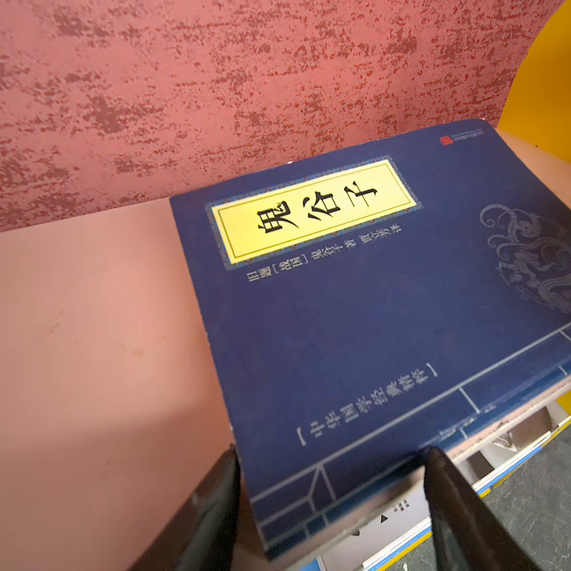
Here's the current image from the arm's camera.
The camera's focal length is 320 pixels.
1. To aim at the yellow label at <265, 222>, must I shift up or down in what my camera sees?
up
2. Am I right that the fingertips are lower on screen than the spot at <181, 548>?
no
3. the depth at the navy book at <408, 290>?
127 mm
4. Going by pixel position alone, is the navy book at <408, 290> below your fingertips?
no
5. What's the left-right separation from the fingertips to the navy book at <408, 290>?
30 mm right
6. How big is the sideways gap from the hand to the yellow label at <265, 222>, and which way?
29 mm left
